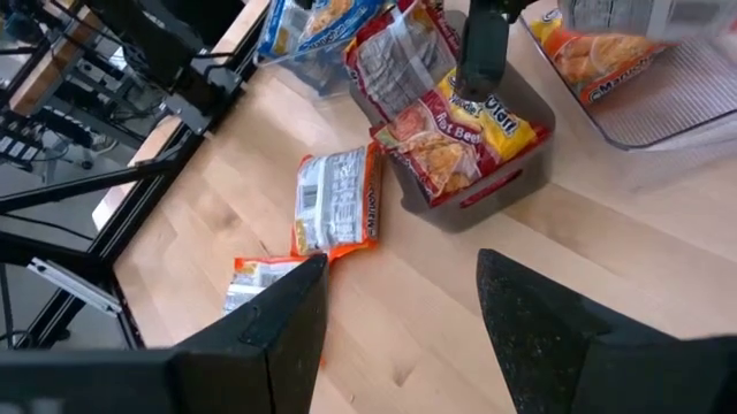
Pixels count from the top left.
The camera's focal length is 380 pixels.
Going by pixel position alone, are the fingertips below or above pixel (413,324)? In the picture, the fingertips are above pixel (413,324).
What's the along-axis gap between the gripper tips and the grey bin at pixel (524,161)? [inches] Looks like 7.6 in.
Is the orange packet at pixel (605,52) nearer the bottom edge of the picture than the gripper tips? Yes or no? No.
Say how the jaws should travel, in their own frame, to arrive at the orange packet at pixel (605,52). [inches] It's 8.0 in right, 2.6 in up and 10.7 in forward in the gripper's frame.
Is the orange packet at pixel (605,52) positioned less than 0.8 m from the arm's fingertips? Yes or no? yes
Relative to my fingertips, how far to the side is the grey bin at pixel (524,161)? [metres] Looks like 0.111 m right.
